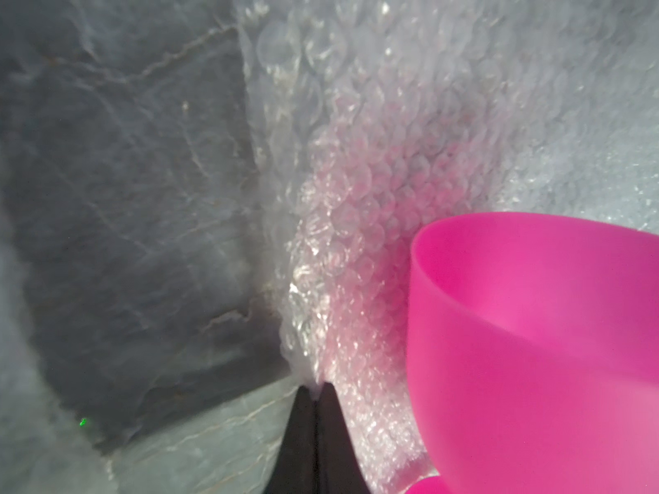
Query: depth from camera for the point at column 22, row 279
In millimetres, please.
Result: approximately 55 mm
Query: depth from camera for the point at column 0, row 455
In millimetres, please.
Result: approximately 63 mm
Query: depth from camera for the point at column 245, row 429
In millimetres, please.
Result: approximately 100 mm
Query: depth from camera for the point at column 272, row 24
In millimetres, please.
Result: approximately 64 mm
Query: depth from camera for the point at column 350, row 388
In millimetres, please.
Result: approximately 122 mm
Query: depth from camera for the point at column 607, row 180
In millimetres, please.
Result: approximately 157 mm
